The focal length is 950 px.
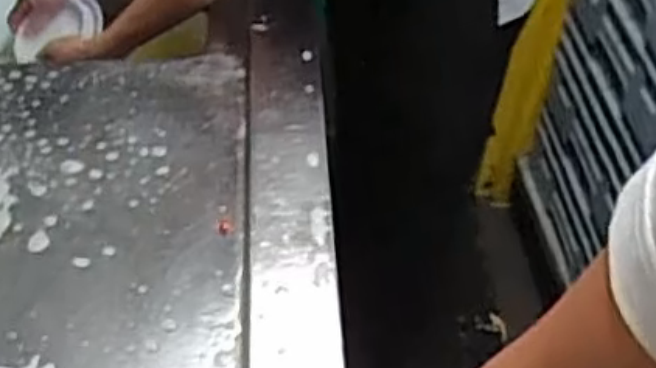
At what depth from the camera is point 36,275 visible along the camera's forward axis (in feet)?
2.666

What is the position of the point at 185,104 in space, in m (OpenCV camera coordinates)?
(-0.154, -0.085, 1.013)

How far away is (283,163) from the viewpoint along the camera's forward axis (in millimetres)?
909

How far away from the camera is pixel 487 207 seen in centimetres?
207.5

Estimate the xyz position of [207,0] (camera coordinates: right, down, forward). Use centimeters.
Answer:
(-14.9, -22.7, 116.3)

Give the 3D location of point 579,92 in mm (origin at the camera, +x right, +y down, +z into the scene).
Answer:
(429, -161, 1732)

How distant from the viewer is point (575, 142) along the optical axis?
1.754 m

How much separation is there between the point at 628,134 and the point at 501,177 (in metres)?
0.414

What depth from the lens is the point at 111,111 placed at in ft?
3.252

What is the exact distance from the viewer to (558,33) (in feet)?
6.171

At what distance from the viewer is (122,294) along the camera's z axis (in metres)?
0.809

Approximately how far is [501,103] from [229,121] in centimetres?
98.4

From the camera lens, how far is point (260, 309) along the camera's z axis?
770 mm

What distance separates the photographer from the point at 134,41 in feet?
3.924
